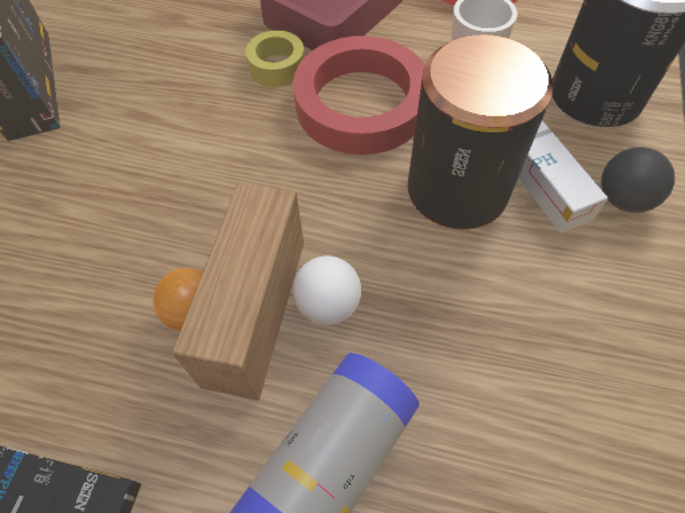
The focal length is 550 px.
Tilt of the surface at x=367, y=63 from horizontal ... 90°
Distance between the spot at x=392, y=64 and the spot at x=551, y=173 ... 16.1 centimetres
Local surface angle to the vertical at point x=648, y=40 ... 0°
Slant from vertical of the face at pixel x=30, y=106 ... 0°
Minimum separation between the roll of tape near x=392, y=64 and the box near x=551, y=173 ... 6.1 centimetres
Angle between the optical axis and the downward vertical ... 30°
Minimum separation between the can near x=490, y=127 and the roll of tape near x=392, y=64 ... 2.2 centimetres
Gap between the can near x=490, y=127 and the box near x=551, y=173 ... 1.0 centimetres
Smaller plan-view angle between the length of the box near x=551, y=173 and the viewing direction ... 22°
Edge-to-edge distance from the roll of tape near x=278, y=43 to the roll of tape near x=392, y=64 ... 0.7 centimetres
